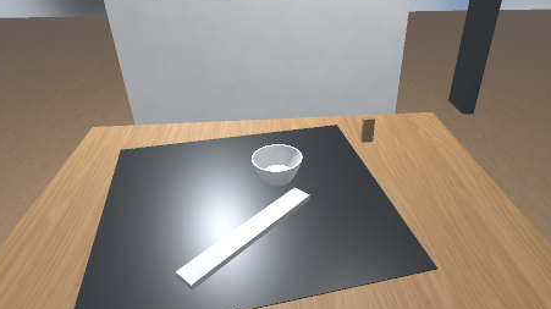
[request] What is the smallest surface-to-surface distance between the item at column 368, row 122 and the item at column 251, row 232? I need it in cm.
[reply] 21.5 centimetres.
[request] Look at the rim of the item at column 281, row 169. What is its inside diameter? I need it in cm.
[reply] 8.2 centimetres.
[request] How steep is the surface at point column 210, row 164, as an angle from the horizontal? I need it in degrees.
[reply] 0°.
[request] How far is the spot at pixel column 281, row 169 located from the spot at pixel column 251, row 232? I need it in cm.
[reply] 16.6 centimetres.
